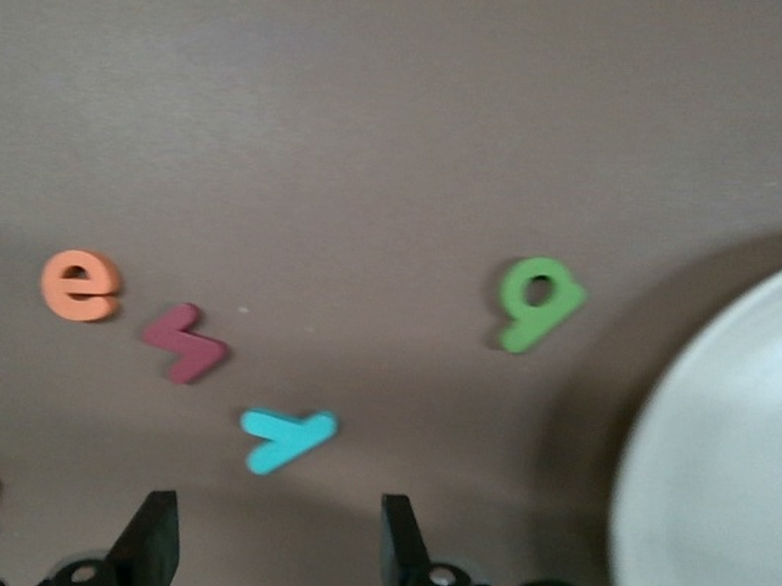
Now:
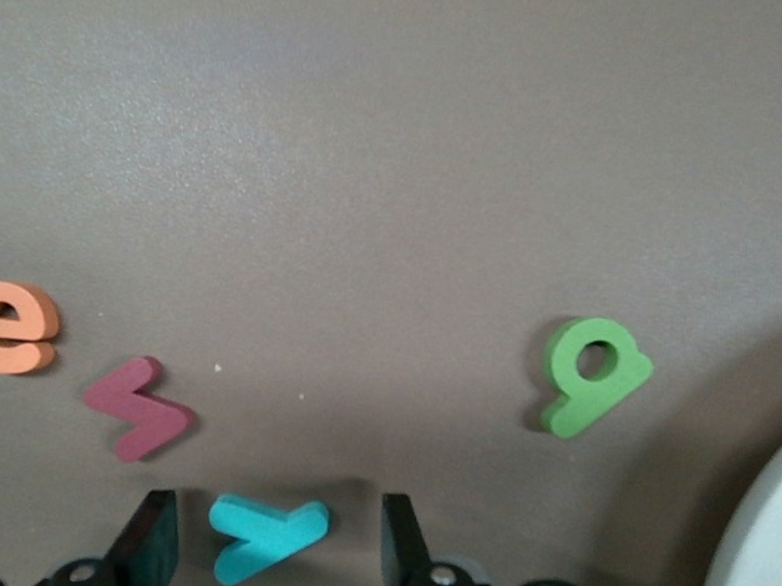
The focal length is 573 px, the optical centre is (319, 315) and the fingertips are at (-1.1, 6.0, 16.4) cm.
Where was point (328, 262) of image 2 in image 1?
[325, 222]
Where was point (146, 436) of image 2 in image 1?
[191, 364]
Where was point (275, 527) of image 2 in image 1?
[294, 429]
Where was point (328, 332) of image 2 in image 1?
[328, 279]
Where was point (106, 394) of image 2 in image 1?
[158, 334]
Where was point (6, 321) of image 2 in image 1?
[79, 280]
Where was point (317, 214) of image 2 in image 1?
[315, 185]
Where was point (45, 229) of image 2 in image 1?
[102, 207]
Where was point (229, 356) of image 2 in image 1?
[252, 300]
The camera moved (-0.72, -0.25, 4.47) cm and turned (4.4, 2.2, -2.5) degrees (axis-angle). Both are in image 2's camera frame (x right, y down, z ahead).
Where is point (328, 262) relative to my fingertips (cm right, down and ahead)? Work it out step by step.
In image 1: (325, 222)
Lens distortion: small
Corrected for the turn = (325, 222) rotated by (-4.4, -2.2, 2.5) degrees = (306, 267)
Disparity in x = 306 − 328 = -22 px
Pixels from centre = 306 − 319 = -13 px
Depth = (focal length × move right − pixels from centre × move ahead) ÷ disparity = (573 × (-0.72) − (-13) × 4.47) ÷ (-22) = (-412.56 − (-58.11)) ÷ (-22) = -354.45 ÷ (-22) = 16.1 cm
Right of the camera = (x − centre x) × depth ÷ focal length = (328 − 319) × 16.1 ÷ 573 = 0.3 cm
Down from the camera = (y − centre y) × depth ÷ focal length = (262 − 315) × 16.1 ÷ 573 = -1.5 cm
Offset = (right, down, depth) − fingertips = (0.3, -1.5, 16.1) − (-1.1, 6.0, 16.4) = (1.4, -7.5, -0.3) cm
Between the fingers? no
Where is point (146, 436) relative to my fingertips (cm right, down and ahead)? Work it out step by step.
In image 1: (191, 364)
Lens distortion: small
Corrected for the turn = (191, 364) rotated by (-4.4, -2.2, 2.5) degrees = (163, 403)
Disparity in y = 403 − 436 = -33 px
Pixels from centre = 403 − 315 = 88 px
Depth = (focal length × move down − pixels from centre × move ahead) ÷ disparity = (573 × (-0.25) − 88 × 4.47) ÷ (-33) = (-143.25 − 393.36) ÷ (-33) = -536.61 ÷ (-33) = 16.3 cm
Right of the camera = (x − centre x) × depth ÷ focal length = (146 − 319) × 16.3 ÷ 573 = -4.9 cm
Down from the camera = (y − centre y) × depth ÷ focal length = (436 − 315) × 16.3 ÷ 573 = 3.4 cm
Offset = (right, down, depth) − fingertips = (-4.9, 3.4, 16.3) − (-1.1, 6.0, 16.4) = (-3.8, -2.6, -0.1) cm
Between the fingers? no
